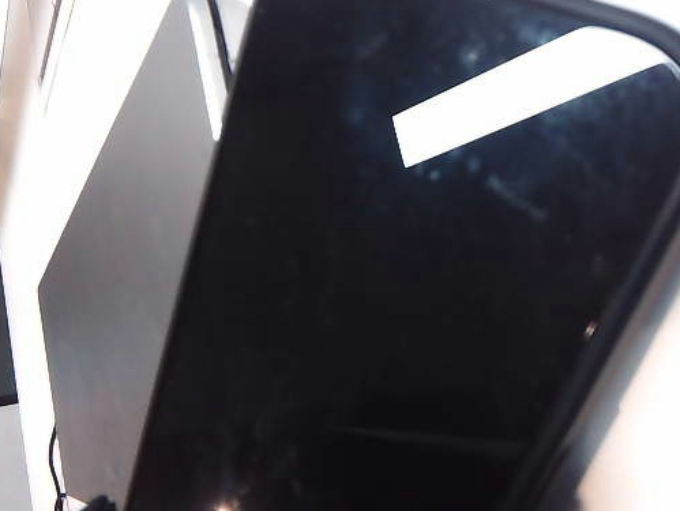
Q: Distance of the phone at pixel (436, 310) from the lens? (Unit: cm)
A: about 8.6 cm
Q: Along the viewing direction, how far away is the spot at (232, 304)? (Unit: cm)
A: about 12.5 cm
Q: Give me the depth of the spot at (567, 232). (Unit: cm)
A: about 7.1 cm
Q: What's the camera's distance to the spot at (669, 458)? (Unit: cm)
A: about 7.6 cm
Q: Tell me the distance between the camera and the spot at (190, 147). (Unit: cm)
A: about 15.3 cm
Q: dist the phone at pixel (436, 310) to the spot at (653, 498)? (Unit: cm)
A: about 3.7 cm
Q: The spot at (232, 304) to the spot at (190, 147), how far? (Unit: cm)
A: about 4.8 cm
